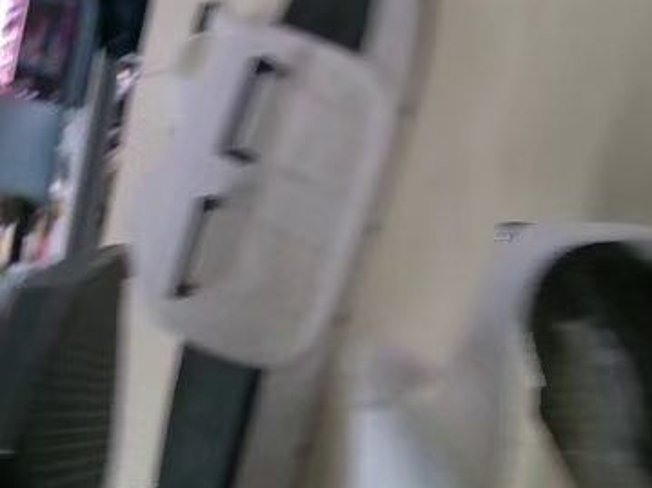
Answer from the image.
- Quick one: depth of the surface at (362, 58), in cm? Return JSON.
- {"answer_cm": 20.9}
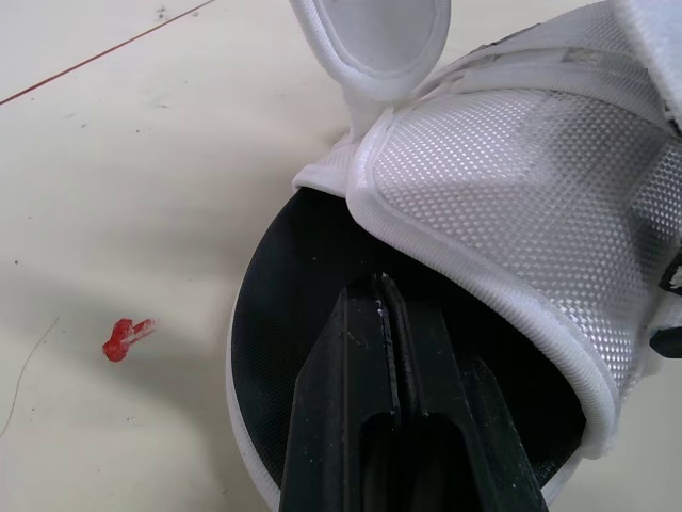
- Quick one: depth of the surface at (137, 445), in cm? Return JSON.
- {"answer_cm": 9.4}
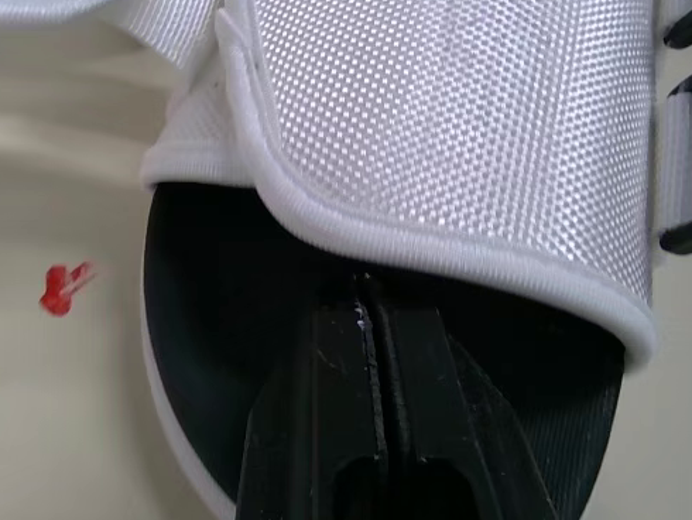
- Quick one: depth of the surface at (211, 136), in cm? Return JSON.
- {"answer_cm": 9.7}
